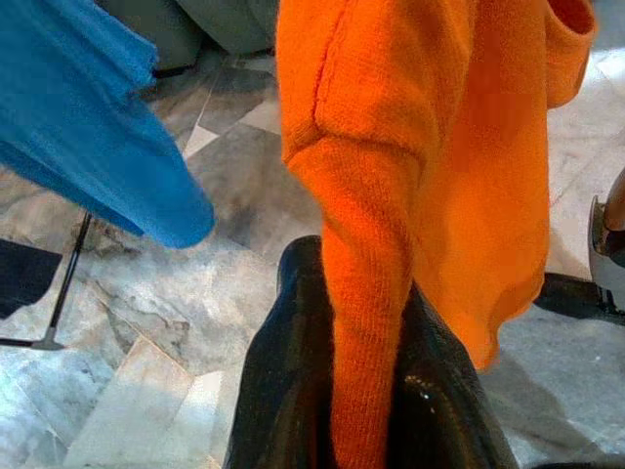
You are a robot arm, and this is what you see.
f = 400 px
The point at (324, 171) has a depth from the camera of 6.0 centimeters.
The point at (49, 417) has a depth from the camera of 95.4 centimeters.
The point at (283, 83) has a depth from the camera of 6.9 centimeters.
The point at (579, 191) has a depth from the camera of 73.3 centimeters.
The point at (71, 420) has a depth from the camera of 92.8 centimeters.
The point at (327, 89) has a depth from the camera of 6.1 centimeters.
